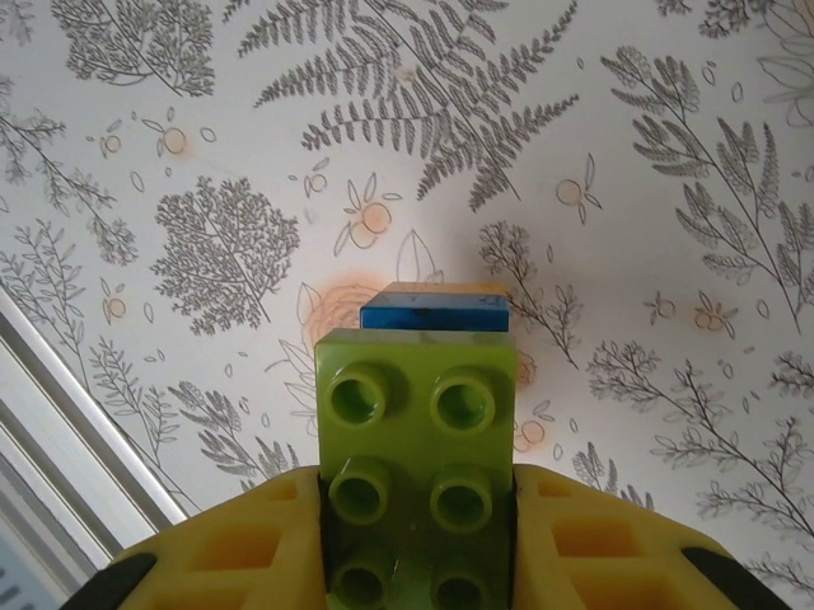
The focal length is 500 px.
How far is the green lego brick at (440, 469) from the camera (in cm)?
8.4
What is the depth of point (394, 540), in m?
0.084
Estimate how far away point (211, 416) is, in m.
0.204
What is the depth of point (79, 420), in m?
0.215
